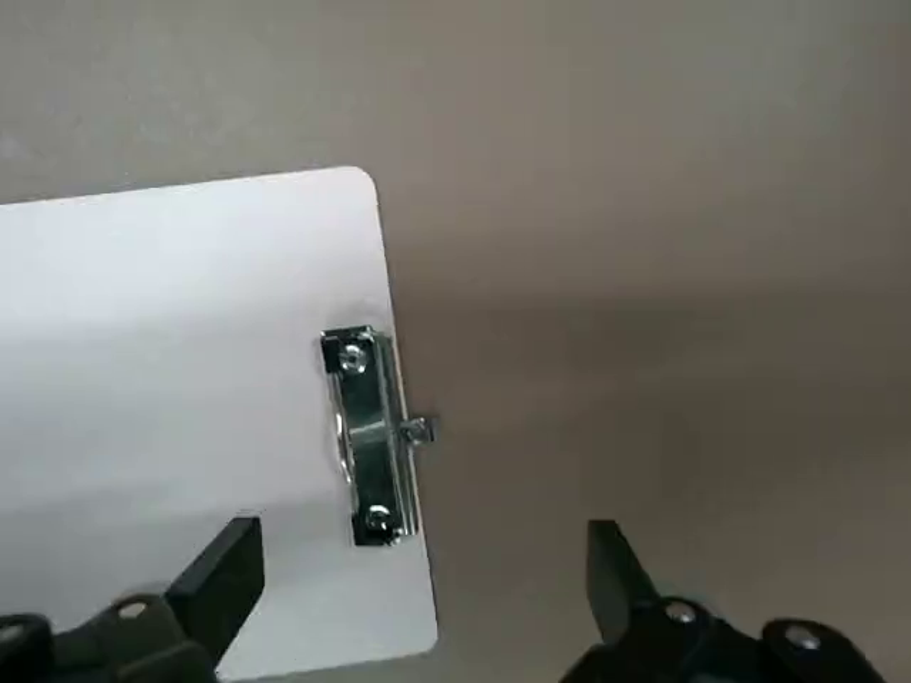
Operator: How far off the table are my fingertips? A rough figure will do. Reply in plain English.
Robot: I'd estimate 9 centimetres.
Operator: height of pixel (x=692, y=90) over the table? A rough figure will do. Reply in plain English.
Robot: Its height is 0 centimetres.
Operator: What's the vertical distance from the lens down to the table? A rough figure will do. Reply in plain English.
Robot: It's 23 centimetres up.
